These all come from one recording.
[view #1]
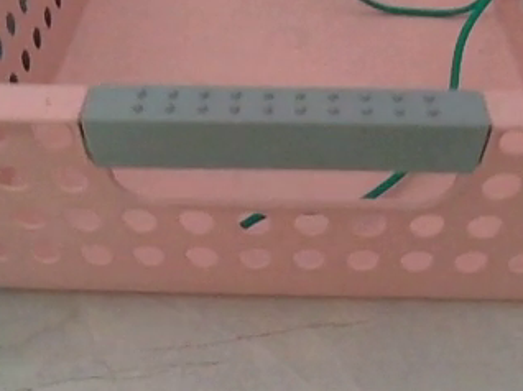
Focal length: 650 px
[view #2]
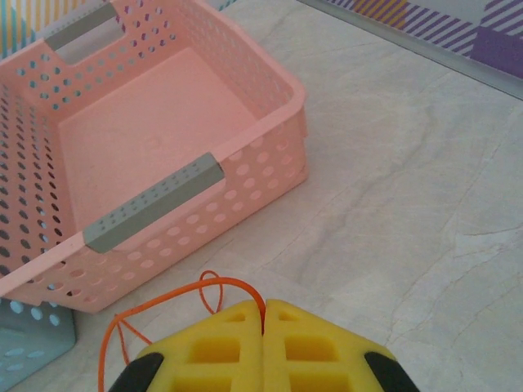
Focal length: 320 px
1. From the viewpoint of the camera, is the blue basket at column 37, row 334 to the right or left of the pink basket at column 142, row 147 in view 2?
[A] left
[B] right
A
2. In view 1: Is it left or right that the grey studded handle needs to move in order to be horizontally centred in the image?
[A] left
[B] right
B
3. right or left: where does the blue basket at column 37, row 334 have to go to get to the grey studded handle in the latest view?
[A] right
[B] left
A
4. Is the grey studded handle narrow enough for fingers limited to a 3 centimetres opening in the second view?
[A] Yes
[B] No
A
